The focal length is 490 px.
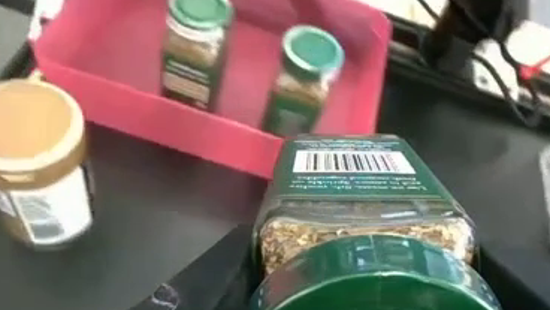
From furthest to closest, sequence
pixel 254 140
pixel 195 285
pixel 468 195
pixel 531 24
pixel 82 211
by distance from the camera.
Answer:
pixel 531 24 > pixel 468 195 > pixel 254 140 > pixel 82 211 > pixel 195 285

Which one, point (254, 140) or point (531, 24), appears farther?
point (531, 24)

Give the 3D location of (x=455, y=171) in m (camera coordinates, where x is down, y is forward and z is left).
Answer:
(0.016, 0.462, -0.177)

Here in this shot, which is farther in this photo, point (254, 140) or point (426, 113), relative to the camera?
point (426, 113)

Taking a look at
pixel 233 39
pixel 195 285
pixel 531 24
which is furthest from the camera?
pixel 531 24

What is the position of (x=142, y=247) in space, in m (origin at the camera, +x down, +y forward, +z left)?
(0.067, 0.360, 0.095)

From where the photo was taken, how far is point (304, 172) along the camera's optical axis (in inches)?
4.29

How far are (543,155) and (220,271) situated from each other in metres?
0.509

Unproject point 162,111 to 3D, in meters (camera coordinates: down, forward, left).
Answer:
(-0.031, 0.360, 0.080)

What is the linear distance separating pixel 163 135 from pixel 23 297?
0.147 metres

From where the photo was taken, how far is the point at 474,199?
1.466ft

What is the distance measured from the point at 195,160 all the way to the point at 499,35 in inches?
12.03

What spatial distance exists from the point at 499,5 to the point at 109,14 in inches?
13.91

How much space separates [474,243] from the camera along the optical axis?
87mm

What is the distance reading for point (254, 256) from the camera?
89 millimetres

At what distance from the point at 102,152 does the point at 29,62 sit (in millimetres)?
113

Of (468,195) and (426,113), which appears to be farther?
(426,113)

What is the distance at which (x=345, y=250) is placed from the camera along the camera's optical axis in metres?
0.066

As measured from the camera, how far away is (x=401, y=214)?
3.38 inches

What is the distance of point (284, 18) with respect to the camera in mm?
494

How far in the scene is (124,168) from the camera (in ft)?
1.289

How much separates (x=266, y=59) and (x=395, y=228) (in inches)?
16.52

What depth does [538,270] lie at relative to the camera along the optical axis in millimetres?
78
